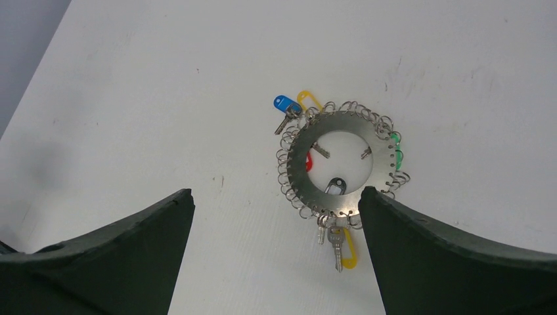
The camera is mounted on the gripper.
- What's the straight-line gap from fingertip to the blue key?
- 29.4 cm.
